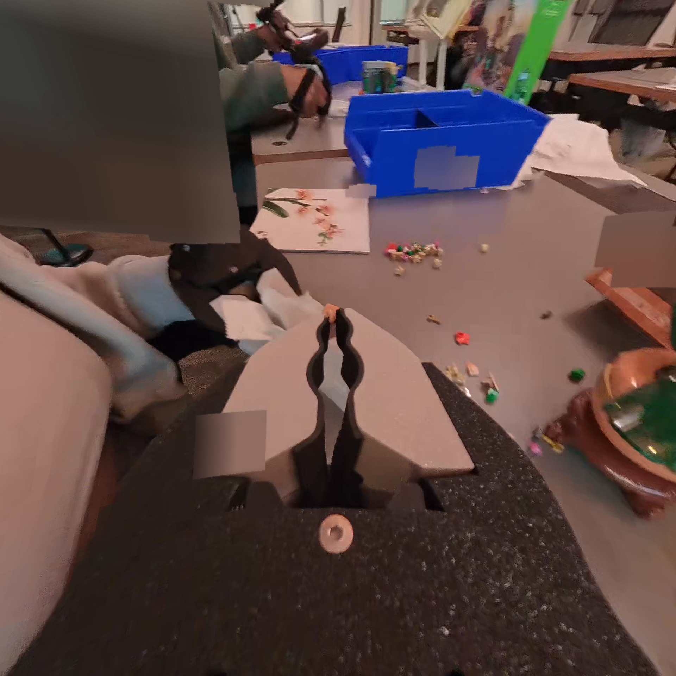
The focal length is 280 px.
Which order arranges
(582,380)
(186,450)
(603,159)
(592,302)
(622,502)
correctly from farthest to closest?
(603,159), (592,302), (582,380), (622,502), (186,450)

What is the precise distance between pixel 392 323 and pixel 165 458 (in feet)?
0.842

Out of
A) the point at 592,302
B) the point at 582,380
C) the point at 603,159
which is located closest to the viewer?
the point at 582,380

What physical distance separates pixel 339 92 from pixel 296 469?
1.454m

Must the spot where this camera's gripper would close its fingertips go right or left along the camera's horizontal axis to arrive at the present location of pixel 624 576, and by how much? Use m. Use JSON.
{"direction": "right", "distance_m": 0.167}

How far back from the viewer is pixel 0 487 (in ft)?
0.451

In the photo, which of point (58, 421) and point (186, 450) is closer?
point (186, 450)

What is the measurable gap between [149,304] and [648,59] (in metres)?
3.110

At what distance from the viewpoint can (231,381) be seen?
0.086m

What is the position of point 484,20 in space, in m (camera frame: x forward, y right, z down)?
(0.775, 0.402, -0.866)

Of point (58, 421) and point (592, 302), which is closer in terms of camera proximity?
point (58, 421)

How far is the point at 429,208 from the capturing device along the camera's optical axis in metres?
0.473

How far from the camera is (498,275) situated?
352mm

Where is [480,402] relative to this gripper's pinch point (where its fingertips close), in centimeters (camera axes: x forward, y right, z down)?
(9.5, 12.1, 6.5)

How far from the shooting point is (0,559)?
128mm

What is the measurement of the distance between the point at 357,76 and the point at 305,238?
140.0 centimetres

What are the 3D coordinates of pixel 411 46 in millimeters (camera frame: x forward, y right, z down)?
(4186, 1089, -4305)

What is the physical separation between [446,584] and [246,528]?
3.4 cm

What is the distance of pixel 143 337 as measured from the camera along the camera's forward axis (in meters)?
0.313

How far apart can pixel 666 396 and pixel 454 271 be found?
0.258 m

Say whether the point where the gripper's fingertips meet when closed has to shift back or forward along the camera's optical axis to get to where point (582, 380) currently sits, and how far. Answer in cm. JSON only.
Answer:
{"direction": "forward", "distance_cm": 10.8}

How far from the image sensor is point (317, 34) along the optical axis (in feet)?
1.989

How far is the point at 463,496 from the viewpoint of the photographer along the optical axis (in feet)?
0.192

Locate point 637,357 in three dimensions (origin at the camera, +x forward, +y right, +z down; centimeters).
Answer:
(17.8, 18.8, 1.2)

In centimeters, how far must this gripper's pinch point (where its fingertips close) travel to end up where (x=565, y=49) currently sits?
288.8

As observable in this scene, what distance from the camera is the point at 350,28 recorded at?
4.997 meters

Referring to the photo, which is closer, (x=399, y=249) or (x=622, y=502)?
(x=622, y=502)
